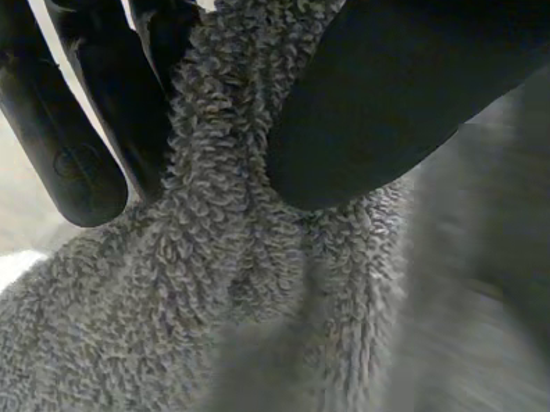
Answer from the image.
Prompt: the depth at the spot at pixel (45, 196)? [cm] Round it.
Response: 68

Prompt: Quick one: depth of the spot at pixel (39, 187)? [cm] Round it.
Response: 67

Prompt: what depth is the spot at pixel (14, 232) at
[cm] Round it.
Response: 68

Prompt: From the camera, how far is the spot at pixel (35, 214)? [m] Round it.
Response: 0.68

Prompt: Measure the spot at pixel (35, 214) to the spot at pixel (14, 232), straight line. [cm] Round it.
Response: 3

